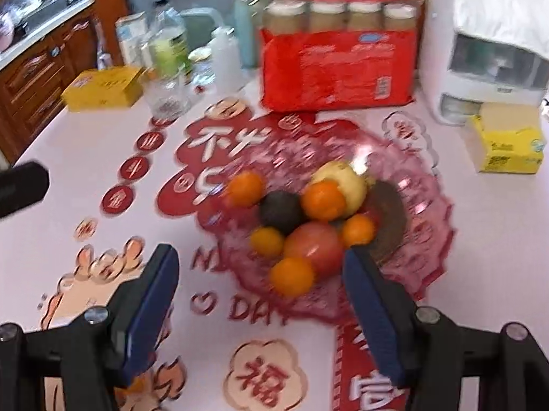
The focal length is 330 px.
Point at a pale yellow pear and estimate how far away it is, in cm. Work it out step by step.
Position in the image: (348, 181)
Opposite edges: (323, 165), (361, 205)
Size in pixels = √((361 - 323)² + (205 - 165)²) = 55 px
Real size ≈ 6.7 cm
Distance from the camera = focal length · real size / size in pixels = 330 · 6.7 / 55 = 40.2 cm
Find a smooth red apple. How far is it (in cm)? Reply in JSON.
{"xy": [313, 248], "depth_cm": 32.1}
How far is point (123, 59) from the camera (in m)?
0.73
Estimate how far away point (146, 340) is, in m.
0.08
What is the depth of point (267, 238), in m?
0.34
